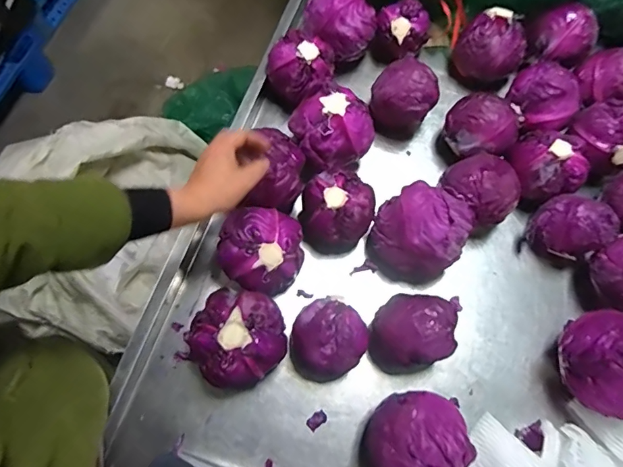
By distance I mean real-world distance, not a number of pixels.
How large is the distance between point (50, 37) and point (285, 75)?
1.411m

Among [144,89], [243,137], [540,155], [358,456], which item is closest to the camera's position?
[243,137]

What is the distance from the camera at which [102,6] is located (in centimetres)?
165.2

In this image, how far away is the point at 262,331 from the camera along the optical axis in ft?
1.819

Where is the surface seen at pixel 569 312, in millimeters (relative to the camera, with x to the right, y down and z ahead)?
(400, 123, 691)

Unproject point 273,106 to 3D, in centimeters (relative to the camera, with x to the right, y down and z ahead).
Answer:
(-6.7, -22.5, 79.1)

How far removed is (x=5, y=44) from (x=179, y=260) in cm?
133.1

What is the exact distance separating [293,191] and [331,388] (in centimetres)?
28.7

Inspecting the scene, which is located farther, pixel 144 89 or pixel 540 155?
pixel 144 89

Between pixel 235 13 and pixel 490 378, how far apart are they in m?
1.675

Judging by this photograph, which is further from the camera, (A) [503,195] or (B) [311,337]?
(A) [503,195]

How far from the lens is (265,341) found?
1.824 feet

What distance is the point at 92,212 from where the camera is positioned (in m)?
0.392

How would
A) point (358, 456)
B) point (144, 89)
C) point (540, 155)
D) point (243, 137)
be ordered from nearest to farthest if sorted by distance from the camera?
point (243, 137), point (358, 456), point (540, 155), point (144, 89)

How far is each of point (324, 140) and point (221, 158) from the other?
0.688ft

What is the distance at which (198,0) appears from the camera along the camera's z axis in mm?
1756

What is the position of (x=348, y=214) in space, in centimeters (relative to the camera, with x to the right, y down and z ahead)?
(5.3, -2.6, 63.0)

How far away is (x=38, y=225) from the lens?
363 millimetres

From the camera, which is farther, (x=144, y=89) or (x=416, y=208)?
(x=144, y=89)

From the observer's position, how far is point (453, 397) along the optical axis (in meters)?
0.637

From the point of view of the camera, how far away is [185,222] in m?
0.501

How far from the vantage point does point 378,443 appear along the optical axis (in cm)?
53.3

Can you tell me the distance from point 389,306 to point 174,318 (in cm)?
31.2
